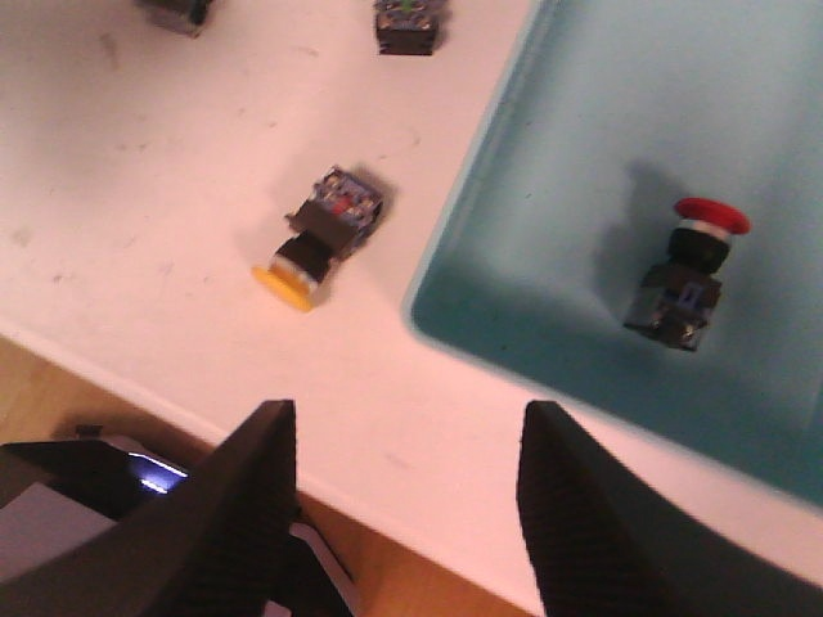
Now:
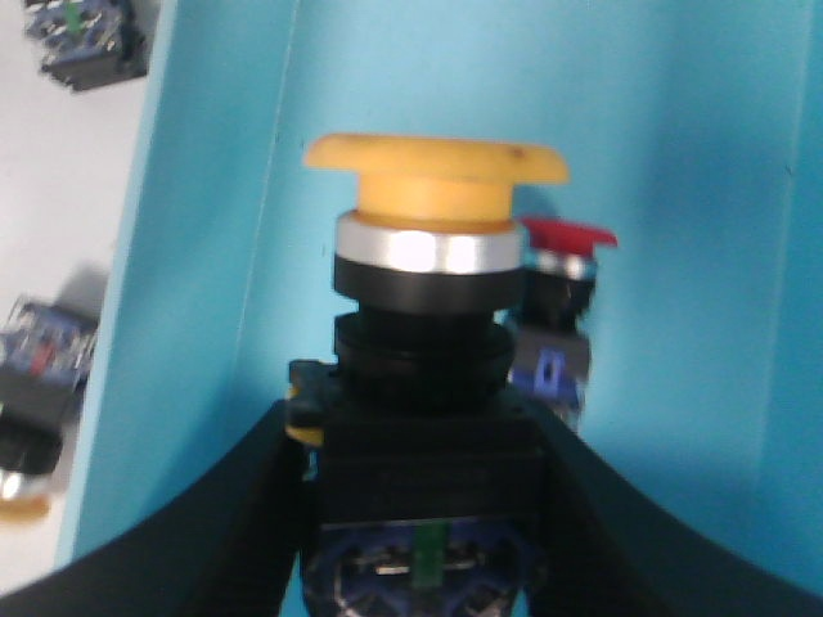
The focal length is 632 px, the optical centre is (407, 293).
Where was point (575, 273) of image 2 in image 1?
[721, 239]
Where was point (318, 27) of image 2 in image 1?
[558, 52]
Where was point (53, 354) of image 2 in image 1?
[350, 205]
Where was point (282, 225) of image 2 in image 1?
[504, 172]
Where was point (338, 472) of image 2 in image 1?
moved
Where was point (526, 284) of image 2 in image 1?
[678, 236]
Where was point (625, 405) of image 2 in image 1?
[721, 355]
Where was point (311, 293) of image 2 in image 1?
[514, 222]
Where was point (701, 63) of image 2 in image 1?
[811, 141]
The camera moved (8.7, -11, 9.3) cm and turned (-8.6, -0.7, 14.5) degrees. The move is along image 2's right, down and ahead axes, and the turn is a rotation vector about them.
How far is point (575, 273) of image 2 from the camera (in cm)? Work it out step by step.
Same point in image 1: (721, 239)
Lens distortion: small
Corrected for the turn = (721, 239) rotated by (8.6, 0.7, -14.5) degrees = (705, 60)
Disparity in y = 60 - 273 = -213 px
Pixels from centre = 60 - 293 = -233 px
Depth = (focal length × move down - pixels from centre × move ahead) / disparity = (632 × (-11) - (-233) × 9.3) / (-213) = (-6952 - (-2166.9)) / (-213) = -4785.1 / (-213) = 22.5 cm
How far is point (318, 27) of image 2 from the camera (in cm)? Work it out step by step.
Same point in image 1: (558, 52)
Lens distortion: small
Corrected for the turn = (558, 52) rotated by (8.6, 0.7, -14.5) degrees = (495, -99)
Disparity in x = 495 - 318 = 177 px
Pixels from centre = 495 - 407 = 88 px
Depth = (focal length × move right - pixels from centre × move ahead) / disparity = (632 × 8.7 - 88 × 9.3) / 177 = (5498.4 - 818.4) / 177 = 4680 / 177 = 26.4 cm
